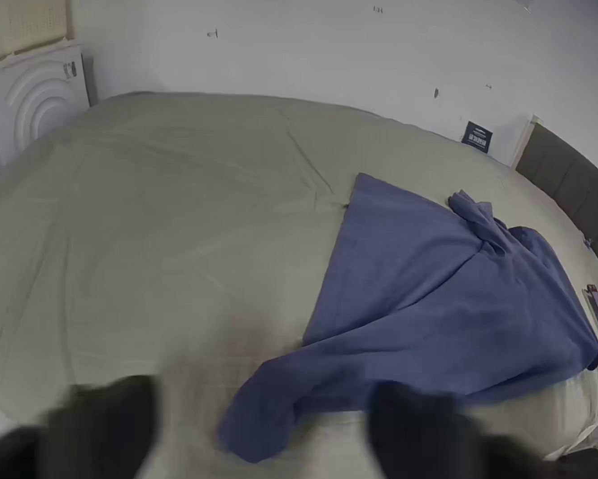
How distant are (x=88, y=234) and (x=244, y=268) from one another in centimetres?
20.2

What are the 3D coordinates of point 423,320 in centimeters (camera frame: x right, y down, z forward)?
(11.4, 6.9, 20.5)

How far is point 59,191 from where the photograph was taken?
0.290 m

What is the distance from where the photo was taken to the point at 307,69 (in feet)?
2.988

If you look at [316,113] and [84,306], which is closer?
[84,306]

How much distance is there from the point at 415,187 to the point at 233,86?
0.883m

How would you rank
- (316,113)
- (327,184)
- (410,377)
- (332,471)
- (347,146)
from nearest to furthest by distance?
(332,471), (410,377), (327,184), (347,146), (316,113)

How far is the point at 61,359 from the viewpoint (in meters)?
0.132

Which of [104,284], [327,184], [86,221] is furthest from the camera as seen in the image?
[327,184]

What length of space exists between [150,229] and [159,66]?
1.053 m

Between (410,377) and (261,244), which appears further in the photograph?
(261,244)

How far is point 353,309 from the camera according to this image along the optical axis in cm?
22.7

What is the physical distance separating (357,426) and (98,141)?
0.676m

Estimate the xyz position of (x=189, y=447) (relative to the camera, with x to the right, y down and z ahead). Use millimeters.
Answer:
(-71, 140, 121)

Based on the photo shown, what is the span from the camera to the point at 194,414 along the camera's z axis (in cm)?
13.9

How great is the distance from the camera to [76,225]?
24.2 cm

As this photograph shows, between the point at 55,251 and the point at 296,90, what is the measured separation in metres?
1.030

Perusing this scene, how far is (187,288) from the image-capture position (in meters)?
0.211

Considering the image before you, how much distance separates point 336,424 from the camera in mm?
146

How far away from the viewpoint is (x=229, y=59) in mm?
869

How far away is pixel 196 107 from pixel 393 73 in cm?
80.5

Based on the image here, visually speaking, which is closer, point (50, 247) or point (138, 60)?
point (50, 247)

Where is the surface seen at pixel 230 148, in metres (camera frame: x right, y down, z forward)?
(-0.119, -0.165, 0.431)
